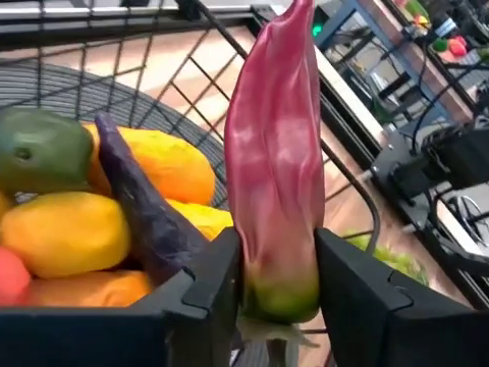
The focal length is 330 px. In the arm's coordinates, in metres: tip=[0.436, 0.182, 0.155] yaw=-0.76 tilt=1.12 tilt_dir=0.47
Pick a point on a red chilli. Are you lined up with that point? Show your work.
Red chilli: at (275, 163)
Spot straight below the gripper: (282, 243)
Gap right in the picture ≈ -0.017 m
Gap up in the picture ≈ 0.013 m
Picture right, in the arm's axes = (cos(yaw), sin(yaw)) = (cos(-0.76), sin(-0.76)) = (0.725, -0.689)
Picture up, in the arm's axes = (-sin(yaw), cos(yaw)) = (0.689, 0.725)
Move = gap right × picture right + gap up × picture up = -0.017 × (0.725, -0.689) + 0.013 × (0.689, 0.725) = (-0.003, 0.021) m
New position = tip + move = (0.436, 0.182) + (-0.003, 0.021) = (0.433, 0.203) m
Distance to move = √((-0.003)² + 0.021²) = 0.021 m
Lined up (within 0.02 m)? 0.021 ≥ 0.02, so no
